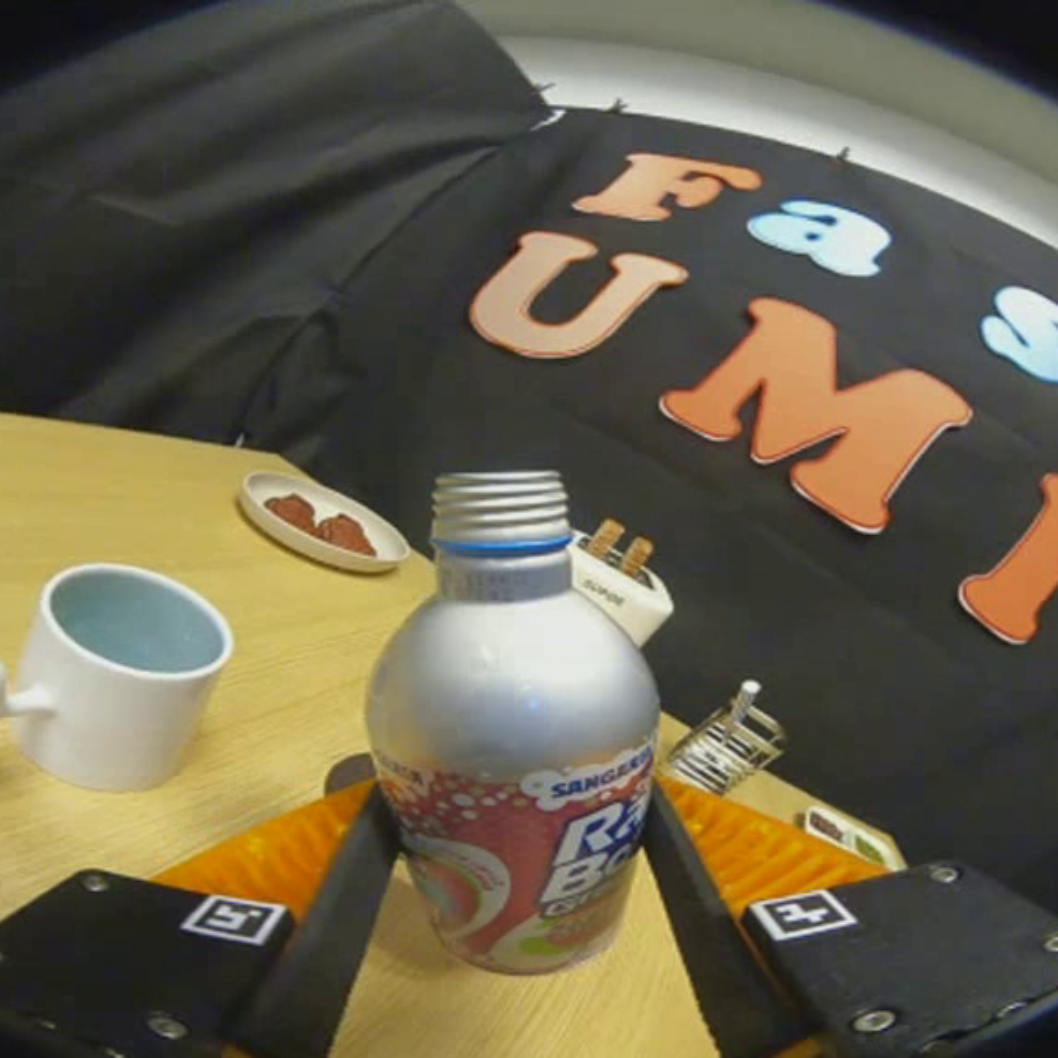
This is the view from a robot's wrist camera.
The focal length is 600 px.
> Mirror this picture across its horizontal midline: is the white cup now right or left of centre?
left
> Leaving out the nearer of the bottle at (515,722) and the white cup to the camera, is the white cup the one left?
yes
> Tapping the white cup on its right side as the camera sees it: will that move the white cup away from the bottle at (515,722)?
yes
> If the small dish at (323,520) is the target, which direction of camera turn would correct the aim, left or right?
left
